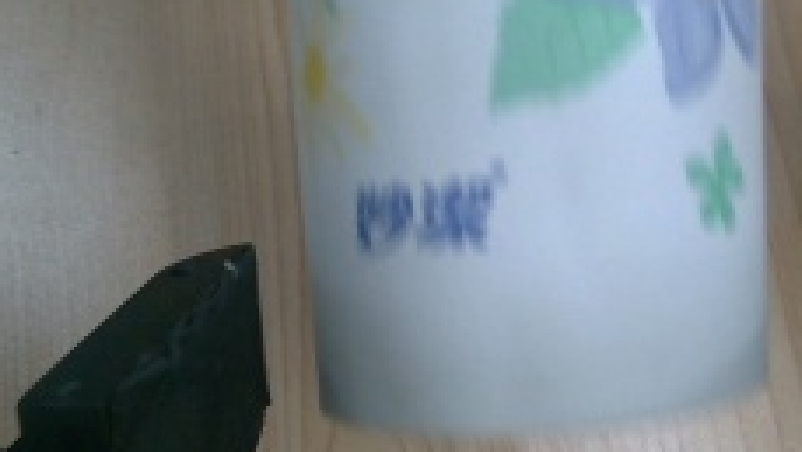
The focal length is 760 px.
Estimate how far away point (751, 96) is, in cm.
7.8
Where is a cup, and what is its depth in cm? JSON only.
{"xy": [534, 120], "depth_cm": 6.8}
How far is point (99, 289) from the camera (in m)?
0.180
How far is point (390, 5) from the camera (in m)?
0.069
